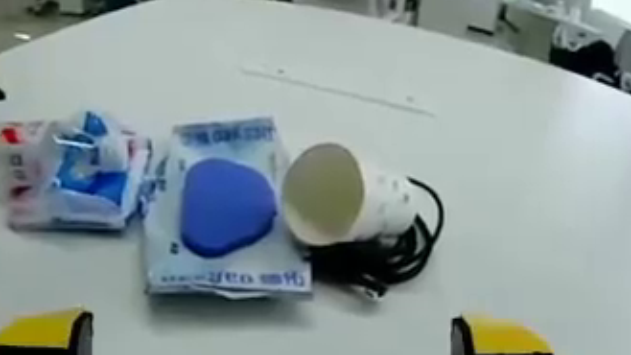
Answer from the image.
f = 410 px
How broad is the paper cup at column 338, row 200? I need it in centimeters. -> I'd say 5.7 cm.
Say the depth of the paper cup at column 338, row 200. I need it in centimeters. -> Somewhere near 25.1 cm.
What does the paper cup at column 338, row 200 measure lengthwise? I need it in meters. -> It's 0.094 m long.
